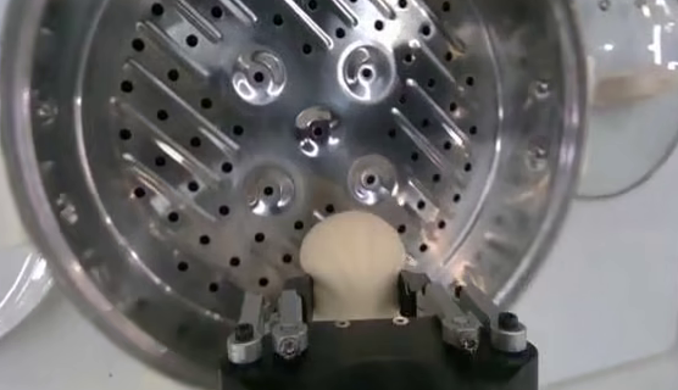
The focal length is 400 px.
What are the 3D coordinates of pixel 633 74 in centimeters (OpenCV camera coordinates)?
(33.7, -13.8, 45.6)

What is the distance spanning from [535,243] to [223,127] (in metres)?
0.205

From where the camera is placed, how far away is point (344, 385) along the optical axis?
129 millimetres

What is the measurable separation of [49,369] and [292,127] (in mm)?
365

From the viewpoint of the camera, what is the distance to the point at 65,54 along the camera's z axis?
7.49 inches

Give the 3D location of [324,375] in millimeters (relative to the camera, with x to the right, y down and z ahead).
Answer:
(-5, 60, 133)

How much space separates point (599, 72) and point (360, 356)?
486 millimetres

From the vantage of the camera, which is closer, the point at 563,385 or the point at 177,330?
the point at 177,330

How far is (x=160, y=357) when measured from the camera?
0.196 meters

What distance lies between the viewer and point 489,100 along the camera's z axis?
11.56 inches

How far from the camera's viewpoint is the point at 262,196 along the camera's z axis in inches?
10.40

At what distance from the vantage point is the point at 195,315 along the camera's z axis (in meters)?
0.247

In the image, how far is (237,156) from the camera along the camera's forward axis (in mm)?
255

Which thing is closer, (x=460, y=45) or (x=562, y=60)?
(x=562, y=60)

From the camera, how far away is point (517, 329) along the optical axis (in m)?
0.150

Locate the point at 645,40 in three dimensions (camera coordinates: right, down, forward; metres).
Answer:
(0.378, -0.190, 0.490)

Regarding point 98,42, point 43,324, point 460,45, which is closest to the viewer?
point 98,42

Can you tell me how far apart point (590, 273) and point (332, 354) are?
515mm

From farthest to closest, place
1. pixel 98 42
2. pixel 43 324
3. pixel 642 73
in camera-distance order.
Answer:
pixel 642 73, pixel 43 324, pixel 98 42

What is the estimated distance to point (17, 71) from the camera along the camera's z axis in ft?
0.529

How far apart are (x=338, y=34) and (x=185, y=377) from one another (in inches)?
8.52

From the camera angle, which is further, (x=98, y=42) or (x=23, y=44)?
(x=98, y=42)

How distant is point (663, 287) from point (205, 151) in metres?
0.658
